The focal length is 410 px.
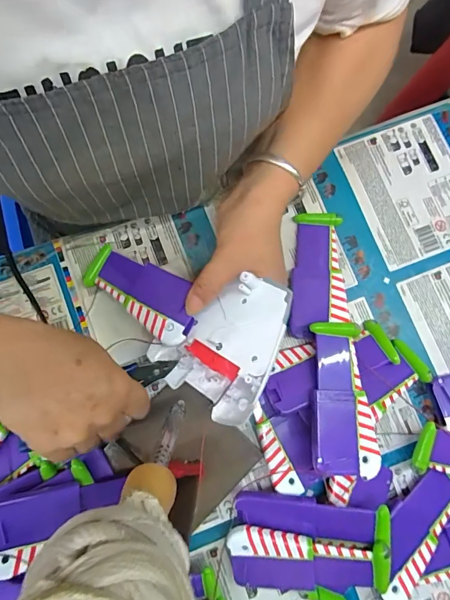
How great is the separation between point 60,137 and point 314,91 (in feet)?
0.682

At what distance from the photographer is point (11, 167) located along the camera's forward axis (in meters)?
0.246

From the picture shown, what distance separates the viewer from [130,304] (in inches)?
13.64

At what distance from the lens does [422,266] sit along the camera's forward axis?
396mm

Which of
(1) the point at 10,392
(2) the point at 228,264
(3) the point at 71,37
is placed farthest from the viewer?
(2) the point at 228,264

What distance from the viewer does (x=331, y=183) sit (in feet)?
1.312

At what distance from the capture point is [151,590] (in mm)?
110

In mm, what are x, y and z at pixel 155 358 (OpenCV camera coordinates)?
(-57, 49, 338)

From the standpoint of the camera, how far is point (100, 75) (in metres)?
0.222

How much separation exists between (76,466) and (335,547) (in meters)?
0.211

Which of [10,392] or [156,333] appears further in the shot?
[156,333]

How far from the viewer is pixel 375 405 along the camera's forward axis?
34.8cm

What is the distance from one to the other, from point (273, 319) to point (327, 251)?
0.114 metres

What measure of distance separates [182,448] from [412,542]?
0.201 metres

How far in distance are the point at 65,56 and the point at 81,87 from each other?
0.016 metres

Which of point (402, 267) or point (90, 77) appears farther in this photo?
point (402, 267)

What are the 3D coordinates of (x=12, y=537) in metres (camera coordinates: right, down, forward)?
(-0.152, 0.169, 0.294)

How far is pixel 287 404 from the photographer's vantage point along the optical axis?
0.341 m

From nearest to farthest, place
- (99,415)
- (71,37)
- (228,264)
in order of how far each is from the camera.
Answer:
(71,37) < (99,415) < (228,264)

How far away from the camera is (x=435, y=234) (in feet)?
1.302

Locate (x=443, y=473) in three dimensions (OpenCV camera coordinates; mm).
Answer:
(183, 146, 351)

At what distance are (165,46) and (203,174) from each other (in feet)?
0.308

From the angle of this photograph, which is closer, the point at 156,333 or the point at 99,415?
the point at 99,415
